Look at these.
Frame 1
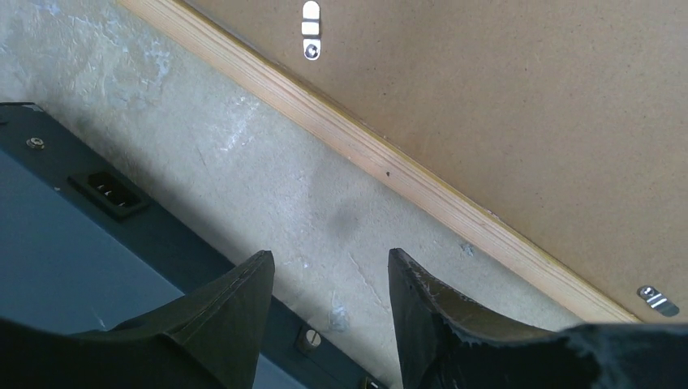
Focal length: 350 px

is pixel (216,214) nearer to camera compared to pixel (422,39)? no
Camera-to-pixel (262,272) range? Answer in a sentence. Pixel (262,272) appears at a camera distance of 12.4 centimetres.
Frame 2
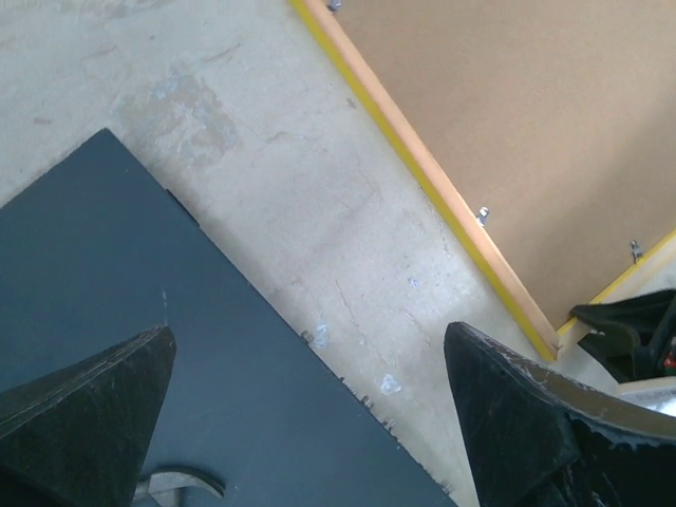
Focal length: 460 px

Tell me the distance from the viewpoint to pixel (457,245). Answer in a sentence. In camera coordinates, pixel (457,245) has a depth of 38.5 centimetres.
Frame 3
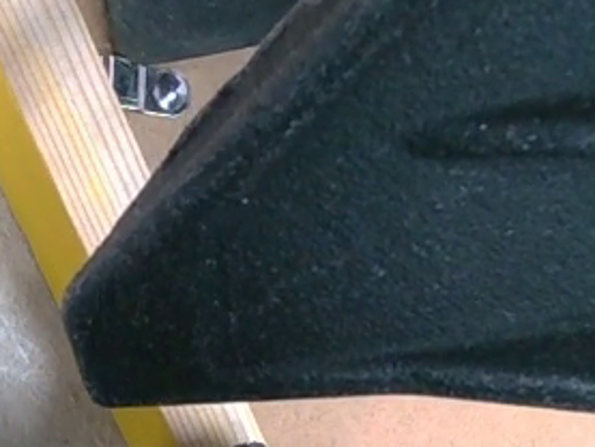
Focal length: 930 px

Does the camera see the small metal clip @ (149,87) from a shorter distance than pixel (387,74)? no
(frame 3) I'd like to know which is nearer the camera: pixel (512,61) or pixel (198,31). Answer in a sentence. Measured from the camera, the closer of pixel (512,61) and pixel (198,31) is pixel (512,61).
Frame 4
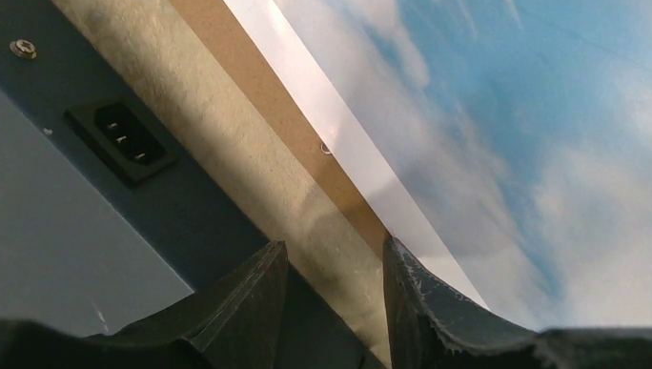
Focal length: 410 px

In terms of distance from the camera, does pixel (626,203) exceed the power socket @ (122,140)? no
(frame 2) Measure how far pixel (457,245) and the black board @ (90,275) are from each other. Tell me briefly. Straight-line distance, pixel (457,245) to the black board @ (90,275): 28.0 centimetres.
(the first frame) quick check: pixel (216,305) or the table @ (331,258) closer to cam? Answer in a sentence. Of pixel (216,305) and the table @ (331,258), nearest the camera position is pixel (216,305).
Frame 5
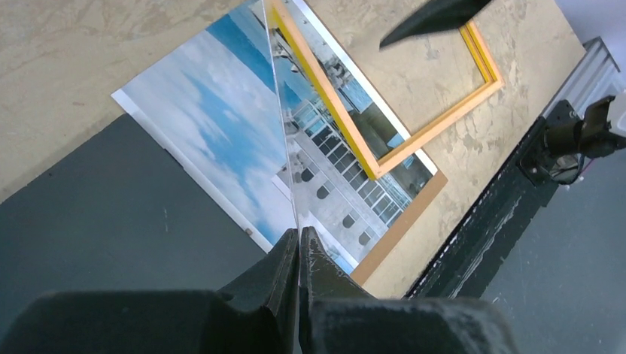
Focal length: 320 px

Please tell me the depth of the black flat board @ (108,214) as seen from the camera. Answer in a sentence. In this image, the depth of the black flat board @ (108,214) is roughly 35.6 centimetres.
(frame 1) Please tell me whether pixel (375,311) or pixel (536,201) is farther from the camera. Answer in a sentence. Seen from the camera, of pixel (375,311) and pixel (536,201) the further one is pixel (375,311).
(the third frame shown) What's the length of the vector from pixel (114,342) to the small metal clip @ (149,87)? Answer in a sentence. The Euclidean distance from pixel (114,342) to the small metal clip @ (149,87) measures 8.2 centimetres.
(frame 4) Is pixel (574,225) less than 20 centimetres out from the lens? yes
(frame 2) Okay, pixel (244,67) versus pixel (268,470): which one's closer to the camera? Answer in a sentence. Of pixel (244,67) and pixel (268,470), the camera is closer to pixel (268,470).
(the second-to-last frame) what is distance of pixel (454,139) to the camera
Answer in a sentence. The camera sees pixel (454,139) at a depth of 12.8 centimetres.
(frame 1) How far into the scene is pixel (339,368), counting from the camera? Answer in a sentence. The camera is separated from pixel (339,368) by 20.0 centimetres.
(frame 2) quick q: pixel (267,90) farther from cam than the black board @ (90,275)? yes
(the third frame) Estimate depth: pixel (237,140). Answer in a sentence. From where the picture was taken, pixel (237,140) is about 6.6 centimetres away.
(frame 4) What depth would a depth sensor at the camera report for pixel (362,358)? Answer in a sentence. In camera coordinates, pixel (362,358) has a depth of 17.1 centimetres.
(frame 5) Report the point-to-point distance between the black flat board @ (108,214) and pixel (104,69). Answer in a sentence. The segment joining the black flat board @ (108,214) and pixel (104,69) has a length of 18.3 centimetres.
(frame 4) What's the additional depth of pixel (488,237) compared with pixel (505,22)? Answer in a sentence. Seen from the camera, pixel (488,237) lies further off than pixel (505,22) by about 2.8 centimetres.
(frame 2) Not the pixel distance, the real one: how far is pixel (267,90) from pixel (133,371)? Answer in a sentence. Between pixel (267,90) and pixel (133,371), the distance is 30.0 centimetres.
